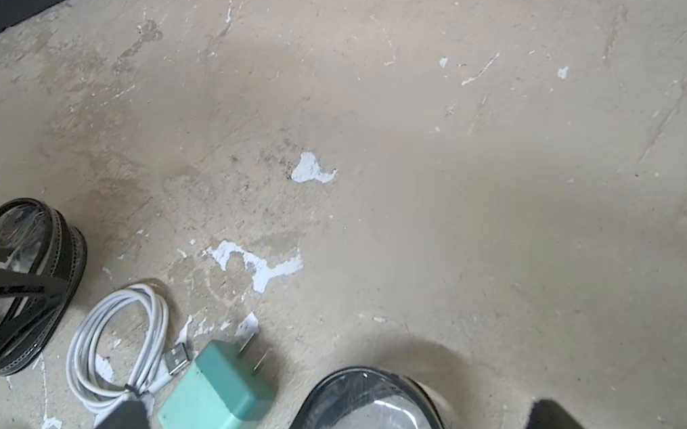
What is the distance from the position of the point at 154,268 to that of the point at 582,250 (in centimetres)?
25.7

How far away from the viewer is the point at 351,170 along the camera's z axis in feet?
0.944

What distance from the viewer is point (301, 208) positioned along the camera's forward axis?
289mm

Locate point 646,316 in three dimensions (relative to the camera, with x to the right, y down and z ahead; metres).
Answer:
(0.138, 0.042, 0.217)

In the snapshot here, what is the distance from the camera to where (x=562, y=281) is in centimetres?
23.2

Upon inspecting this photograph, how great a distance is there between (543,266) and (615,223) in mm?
41

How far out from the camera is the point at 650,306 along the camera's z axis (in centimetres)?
21.8

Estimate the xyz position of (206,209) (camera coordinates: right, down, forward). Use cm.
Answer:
(-9.4, -0.5, 31.0)

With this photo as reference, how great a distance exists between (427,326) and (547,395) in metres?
0.060

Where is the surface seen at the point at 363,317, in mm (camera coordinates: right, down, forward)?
(10, 51, 255)

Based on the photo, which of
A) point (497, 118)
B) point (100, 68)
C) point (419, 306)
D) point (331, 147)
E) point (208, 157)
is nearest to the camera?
point (419, 306)

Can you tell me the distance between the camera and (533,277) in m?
0.237

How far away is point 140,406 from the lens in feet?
0.319

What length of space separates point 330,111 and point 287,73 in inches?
2.04

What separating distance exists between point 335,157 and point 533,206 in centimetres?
12.1

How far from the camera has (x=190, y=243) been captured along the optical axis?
1.000 feet

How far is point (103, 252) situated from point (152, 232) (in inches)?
1.60

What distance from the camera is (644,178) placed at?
23.6cm

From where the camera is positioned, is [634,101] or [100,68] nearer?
[634,101]

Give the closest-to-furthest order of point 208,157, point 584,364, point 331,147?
point 584,364
point 331,147
point 208,157

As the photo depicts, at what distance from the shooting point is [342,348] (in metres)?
0.253

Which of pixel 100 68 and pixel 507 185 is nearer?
pixel 507 185

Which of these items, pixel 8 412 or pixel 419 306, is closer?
pixel 419 306
